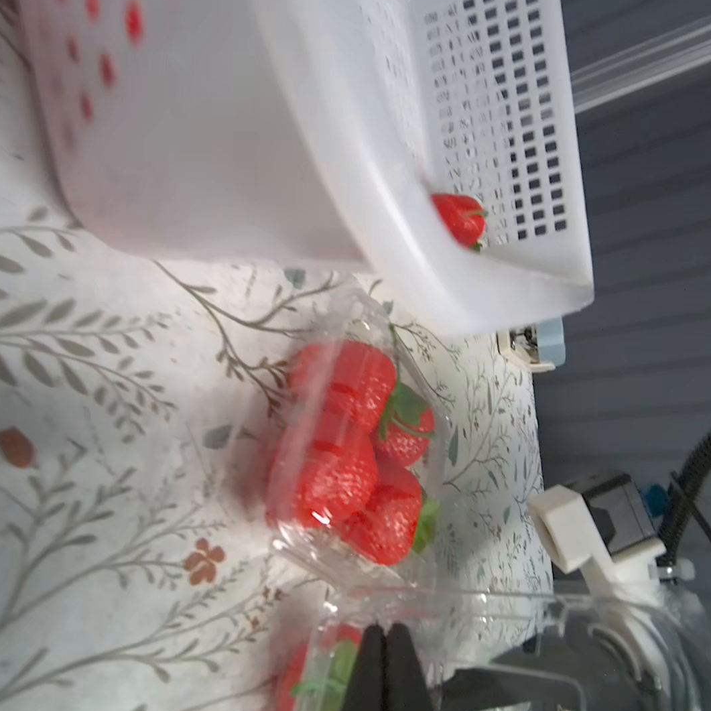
Operator: Which direction and how far sideways to align the fingertips with the strawberry at pixel [403, 432]?
Robot: Right 0.009 m
Operator: Relative to where the hand is now, is the white basket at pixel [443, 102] left or right?
Robot: Right
Operator: What up/down adjustment of the end effector, in its own frame, centers it on the white basket?
Robot: Up 0.117 m
Operator: Teleop check — nudging the hand 0.2 m forward, would it still be short of the white basket? (yes/no)
Robot: Yes
Operator: How far must you still advance to be level with the strawberry at pixel [403, 432]?
Robot: Approximately 0.105 m
